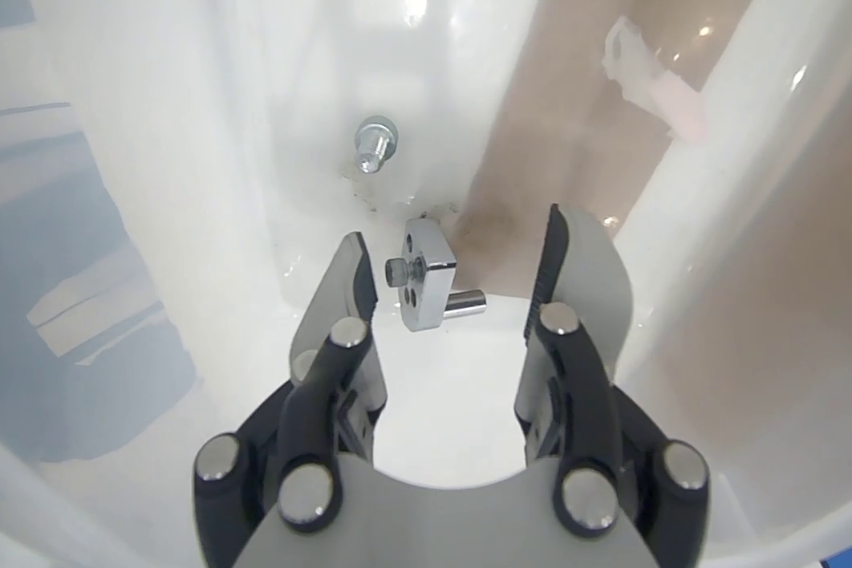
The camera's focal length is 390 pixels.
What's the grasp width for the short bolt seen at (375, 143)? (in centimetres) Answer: 1.3 centimetres
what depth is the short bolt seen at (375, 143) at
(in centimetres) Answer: 12.1 centimetres
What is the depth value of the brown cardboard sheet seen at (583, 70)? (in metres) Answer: 0.116 metres
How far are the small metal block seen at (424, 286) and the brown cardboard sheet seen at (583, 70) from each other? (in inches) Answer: 3.3 inches
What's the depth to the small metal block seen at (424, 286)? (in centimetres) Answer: 12.7 centimetres
